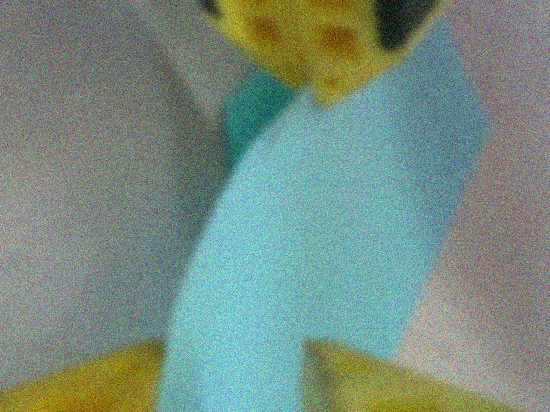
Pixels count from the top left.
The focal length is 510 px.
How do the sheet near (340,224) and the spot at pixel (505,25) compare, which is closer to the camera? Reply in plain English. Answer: The nearer one is the sheet near (340,224).
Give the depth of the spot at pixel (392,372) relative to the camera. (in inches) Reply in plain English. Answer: About 3.2 in from the camera.
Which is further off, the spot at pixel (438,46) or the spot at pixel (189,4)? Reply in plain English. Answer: The spot at pixel (438,46), it's more distant.
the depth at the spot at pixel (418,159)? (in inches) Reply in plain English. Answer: I'd estimate 7.9 in.
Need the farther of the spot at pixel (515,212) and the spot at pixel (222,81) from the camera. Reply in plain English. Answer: The spot at pixel (515,212).
